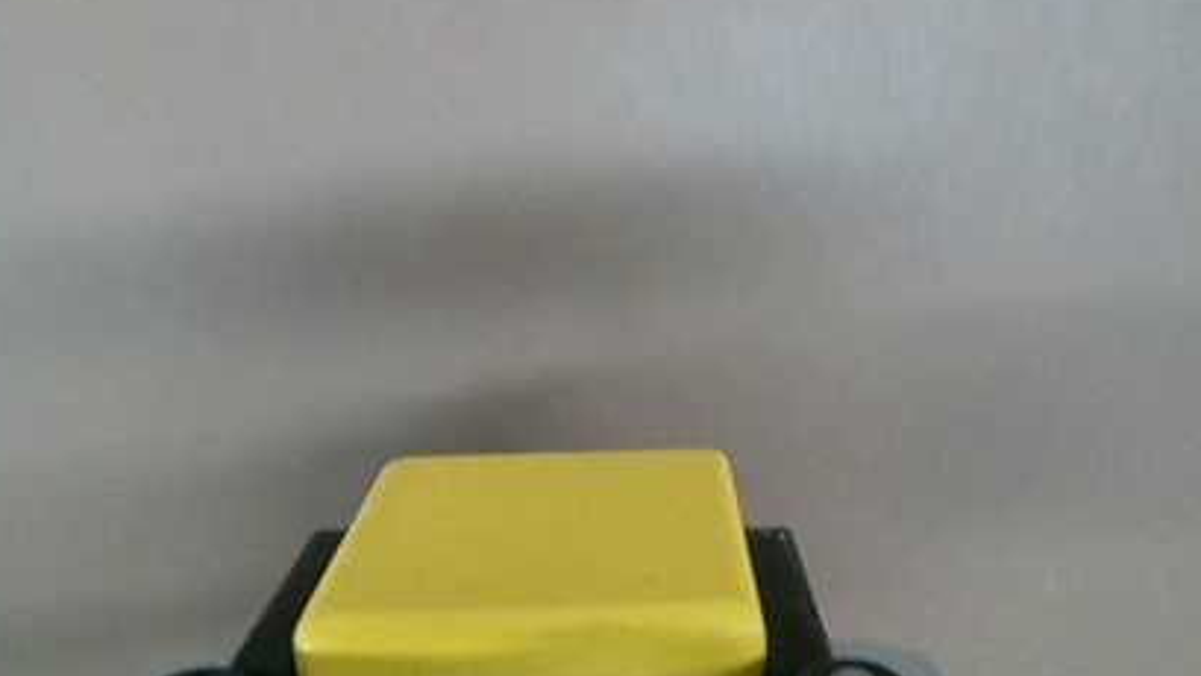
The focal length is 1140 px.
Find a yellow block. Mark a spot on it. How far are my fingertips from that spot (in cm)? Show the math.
Where the fingertips would meet: at (552, 586), depth ≈ 16.4 cm
Yellow block: at (532, 630), depth ≈ 12.1 cm
Forward = object depth − fingertip depth = 12.1 − 16.4 = -4.3 cm
Right of the fingertips ≈ 0.1 cm
Down from the fingertips ≈ -1.1 cm
Distance = √(forward² + right² + down²) = √((-4.3)² + 0.1² + (-1.1)²) = 4.4 cm
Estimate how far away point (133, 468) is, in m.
0.290
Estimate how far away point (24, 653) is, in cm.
29.3
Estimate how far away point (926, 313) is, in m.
0.278
